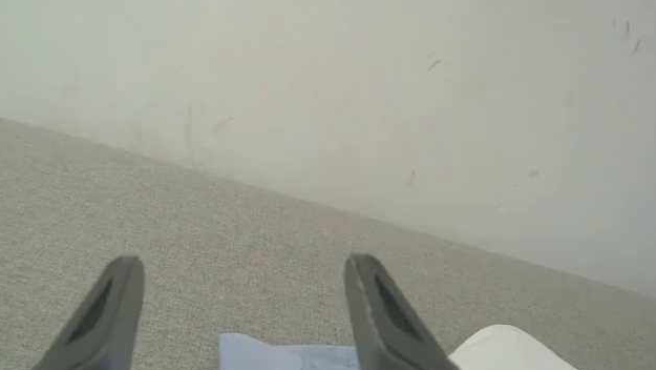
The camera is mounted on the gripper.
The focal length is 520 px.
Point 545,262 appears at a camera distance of 26.5 inches.
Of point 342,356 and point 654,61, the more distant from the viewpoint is point 654,61.
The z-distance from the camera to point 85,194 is 14.2 inches.
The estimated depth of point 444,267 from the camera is 16.9 inches.
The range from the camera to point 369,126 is 23.3 inches.
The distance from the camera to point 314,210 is 18.1 inches.
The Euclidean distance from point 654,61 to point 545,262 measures 10.1 inches.
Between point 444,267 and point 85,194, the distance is 11.2 inches.
